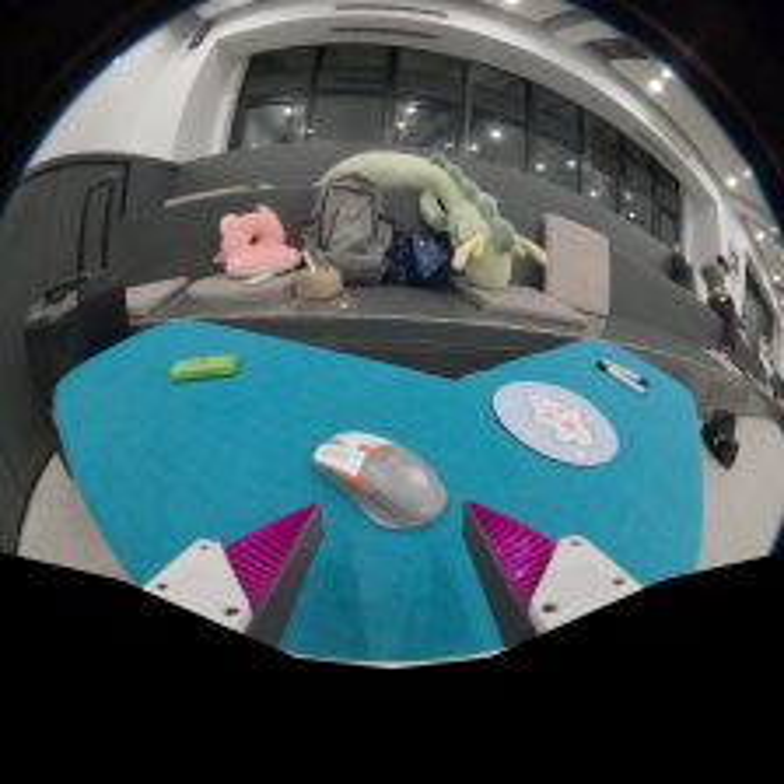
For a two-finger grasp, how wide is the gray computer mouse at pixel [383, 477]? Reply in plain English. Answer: Side to side, the width of the gray computer mouse at pixel [383, 477] is about 65 millimeters.
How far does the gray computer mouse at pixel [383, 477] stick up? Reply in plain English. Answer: In this pose, the height of the gray computer mouse at pixel [383, 477] is 36 millimeters.
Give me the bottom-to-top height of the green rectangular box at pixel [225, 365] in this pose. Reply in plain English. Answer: The green rectangular box at pixel [225, 365] stands 23 millimeters high.
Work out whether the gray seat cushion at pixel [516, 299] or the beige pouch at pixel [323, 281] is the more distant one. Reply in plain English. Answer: Measured from the camera, the farther of the gray seat cushion at pixel [516, 299] and the beige pouch at pixel [323, 281] is the gray seat cushion.
